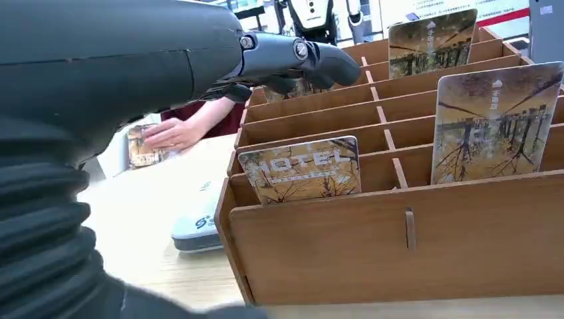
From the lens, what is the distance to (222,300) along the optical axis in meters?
0.19

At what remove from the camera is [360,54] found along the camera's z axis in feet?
0.78

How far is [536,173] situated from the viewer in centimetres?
12.1

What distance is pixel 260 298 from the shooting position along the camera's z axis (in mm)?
171

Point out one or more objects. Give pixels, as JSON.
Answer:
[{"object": "taller card", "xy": [493, 121]}]
